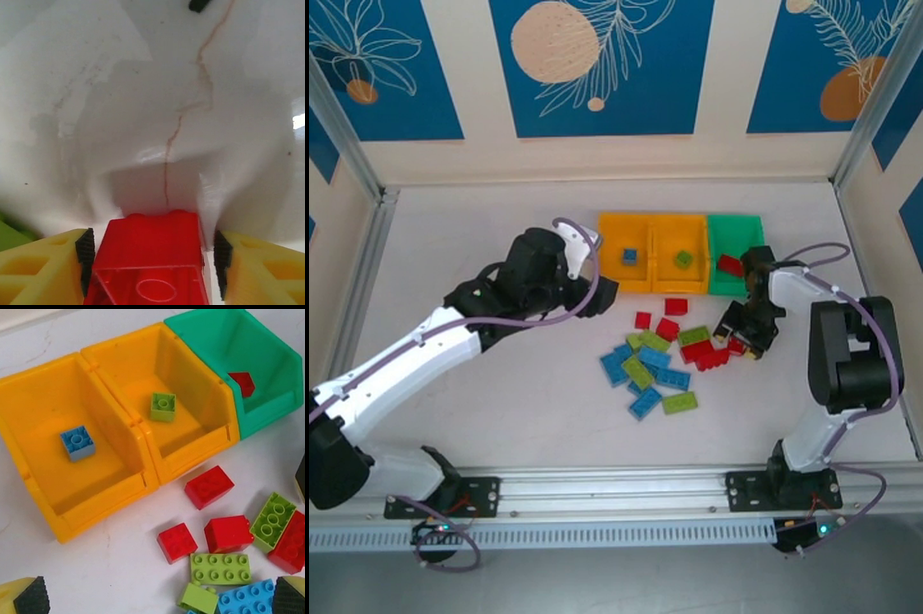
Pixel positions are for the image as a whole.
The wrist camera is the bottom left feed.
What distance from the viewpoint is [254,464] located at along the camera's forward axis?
41.1 cm

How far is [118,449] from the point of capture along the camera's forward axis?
37.9cm

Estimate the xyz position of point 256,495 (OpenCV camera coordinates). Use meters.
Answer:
(0.128, 0.042, 0.387)

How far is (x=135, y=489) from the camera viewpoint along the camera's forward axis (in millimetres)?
334

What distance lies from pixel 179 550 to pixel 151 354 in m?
0.264

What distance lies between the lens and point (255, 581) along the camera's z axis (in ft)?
1.089

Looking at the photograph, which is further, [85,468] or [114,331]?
[114,331]

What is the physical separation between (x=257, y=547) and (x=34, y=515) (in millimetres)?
249

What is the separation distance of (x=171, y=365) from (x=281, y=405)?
154 mm

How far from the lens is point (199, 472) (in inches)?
15.55

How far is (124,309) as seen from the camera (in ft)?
1.794

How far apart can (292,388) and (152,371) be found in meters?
0.195

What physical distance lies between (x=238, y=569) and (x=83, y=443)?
22.2 cm

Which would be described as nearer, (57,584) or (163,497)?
(57,584)

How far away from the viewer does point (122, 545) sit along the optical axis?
338mm

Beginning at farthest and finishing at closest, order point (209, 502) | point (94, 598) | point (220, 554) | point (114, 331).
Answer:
point (114, 331), point (209, 502), point (220, 554), point (94, 598)

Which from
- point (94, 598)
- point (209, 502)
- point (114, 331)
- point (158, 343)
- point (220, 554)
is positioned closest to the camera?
point (94, 598)

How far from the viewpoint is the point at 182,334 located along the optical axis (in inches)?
16.02

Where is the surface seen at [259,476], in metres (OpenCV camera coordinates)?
(0.137, 0.019, 0.402)

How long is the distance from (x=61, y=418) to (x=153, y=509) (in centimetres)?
17.0

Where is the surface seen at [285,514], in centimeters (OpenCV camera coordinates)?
(15.3, 6.2, 36.0)

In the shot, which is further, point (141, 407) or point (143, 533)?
point (141, 407)

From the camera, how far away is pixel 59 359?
362mm
